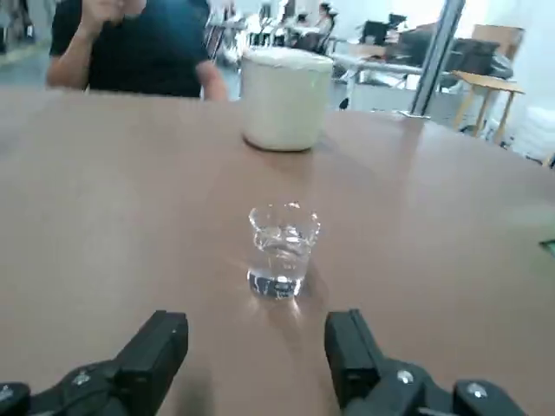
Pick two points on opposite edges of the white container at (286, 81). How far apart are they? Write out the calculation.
Actual span ≈ 13.0 cm
Opposite edges: (241, 94), (326, 104)
Span in the image = sqrt((326 - 241)^2 + (104 - 94)^2) = 86 px
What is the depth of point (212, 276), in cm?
26.5
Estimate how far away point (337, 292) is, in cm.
26.7
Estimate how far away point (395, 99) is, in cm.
262.1
